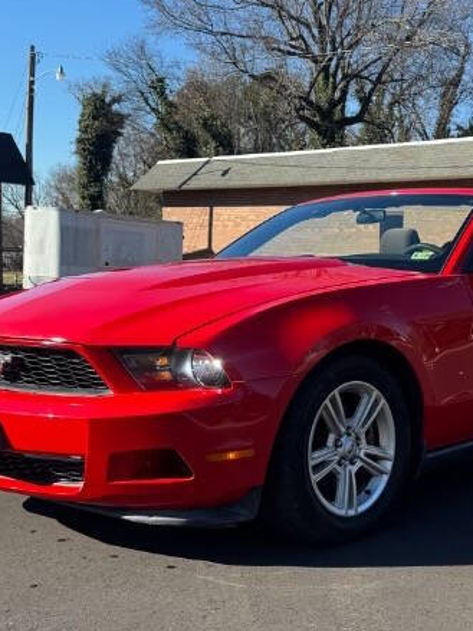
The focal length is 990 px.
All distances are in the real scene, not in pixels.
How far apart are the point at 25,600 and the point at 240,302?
1.37m

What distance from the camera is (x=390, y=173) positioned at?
92.1 ft

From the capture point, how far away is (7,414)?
3930 mm

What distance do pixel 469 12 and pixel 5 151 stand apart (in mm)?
20507

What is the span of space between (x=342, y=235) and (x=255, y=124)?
41364mm

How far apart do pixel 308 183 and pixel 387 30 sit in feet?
42.6

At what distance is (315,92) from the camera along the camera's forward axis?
4168 centimetres

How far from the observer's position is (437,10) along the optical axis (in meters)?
39.7

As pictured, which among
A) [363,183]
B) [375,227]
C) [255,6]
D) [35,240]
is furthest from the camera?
[255,6]

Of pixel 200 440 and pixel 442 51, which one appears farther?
pixel 442 51

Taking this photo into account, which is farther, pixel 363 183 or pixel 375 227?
pixel 363 183

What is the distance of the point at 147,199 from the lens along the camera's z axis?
46944mm

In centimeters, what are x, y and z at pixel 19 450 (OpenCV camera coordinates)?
(-83, 52, 390)

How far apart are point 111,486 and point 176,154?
42978 millimetres

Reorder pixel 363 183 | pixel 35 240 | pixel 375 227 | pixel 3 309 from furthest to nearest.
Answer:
pixel 363 183
pixel 35 240
pixel 375 227
pixel 3 309

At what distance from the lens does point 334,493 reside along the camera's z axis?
4.13 metres

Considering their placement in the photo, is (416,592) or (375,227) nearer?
(416,592)

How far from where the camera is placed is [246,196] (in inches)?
1274

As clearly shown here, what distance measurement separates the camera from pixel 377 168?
28526 millimetres

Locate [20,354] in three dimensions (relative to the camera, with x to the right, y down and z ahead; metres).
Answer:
(-0.85, 0.16, 4.03)

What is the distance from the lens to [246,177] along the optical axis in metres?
32.2

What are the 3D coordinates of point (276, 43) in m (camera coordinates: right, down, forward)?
(1.68, -11.02, 40.94)

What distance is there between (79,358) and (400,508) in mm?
1777
